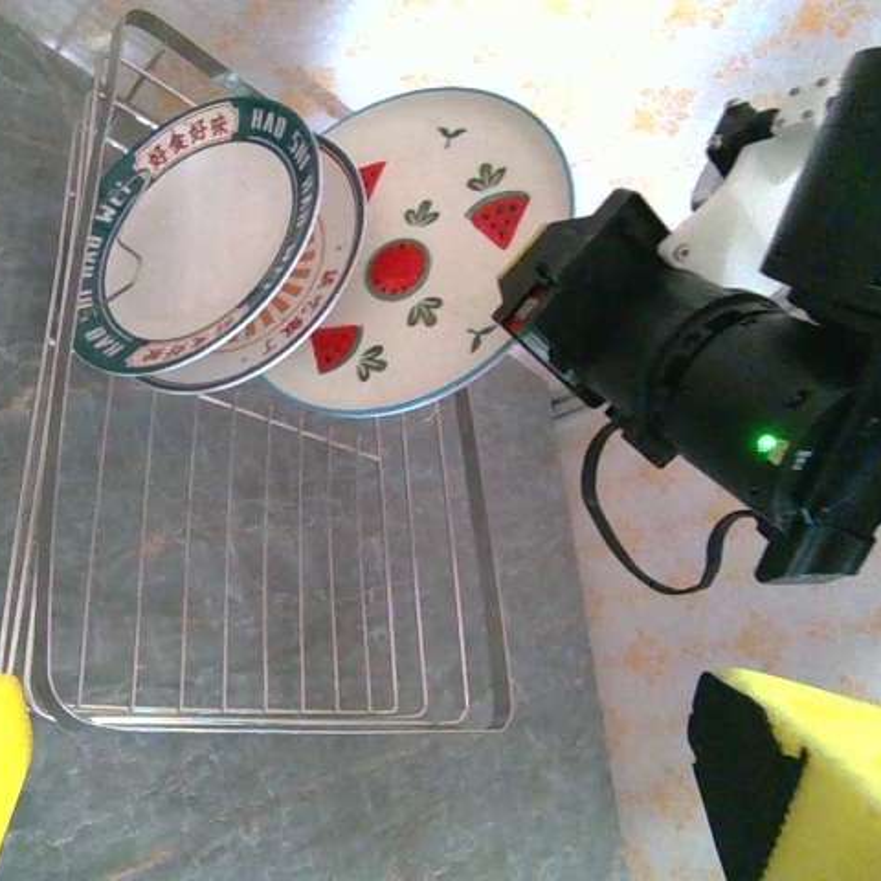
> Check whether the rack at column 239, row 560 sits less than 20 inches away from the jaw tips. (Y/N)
Y.
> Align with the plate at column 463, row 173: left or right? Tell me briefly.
Right.
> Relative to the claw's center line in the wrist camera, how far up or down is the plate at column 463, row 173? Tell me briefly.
Offset is 1.2 inches up.
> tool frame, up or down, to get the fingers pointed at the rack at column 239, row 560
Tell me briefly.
It's down in the gripper's frame.
